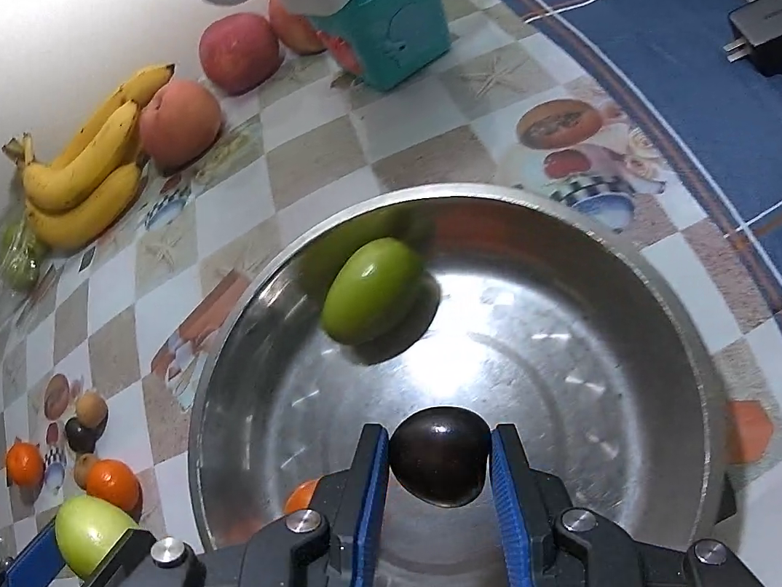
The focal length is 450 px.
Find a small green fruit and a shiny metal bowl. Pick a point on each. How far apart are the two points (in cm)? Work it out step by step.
Small green fruit: pixel (373, 290), depth ~ 19.7 cm
Shiny metal bowl: pixel (539, 323), depth ~ 20.4 cm
Gap in the image plane ~ 7.7 cm
Depth gap = 20.4 - 19.7 = 0.7 cm
Total distance = sqrt(gap in the image plane**2 + depth gap**2) = sqrt(7.7**2 + 0.7**2) = 7.7 cm
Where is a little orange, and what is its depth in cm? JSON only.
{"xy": [114, 484], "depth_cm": 21.0}
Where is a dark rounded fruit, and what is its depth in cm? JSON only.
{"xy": [437, 454], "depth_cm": 11.4}
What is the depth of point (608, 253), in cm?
17.4
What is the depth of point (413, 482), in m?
0.118
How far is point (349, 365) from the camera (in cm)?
22.2
